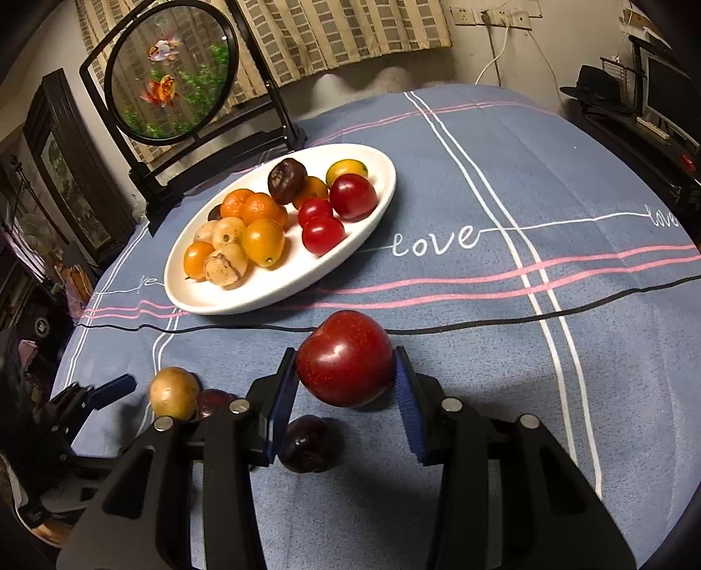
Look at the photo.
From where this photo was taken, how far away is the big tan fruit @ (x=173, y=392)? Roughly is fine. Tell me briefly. Looks like 150 mm.
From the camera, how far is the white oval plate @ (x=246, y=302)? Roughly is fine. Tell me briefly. Approximately 163 mm.
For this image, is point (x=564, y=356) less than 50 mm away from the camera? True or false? false
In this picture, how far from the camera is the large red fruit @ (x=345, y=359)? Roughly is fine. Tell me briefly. Approximately 104 mm.
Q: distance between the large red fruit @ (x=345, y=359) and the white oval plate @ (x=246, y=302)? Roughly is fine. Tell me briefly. Best guess: 88 mm.
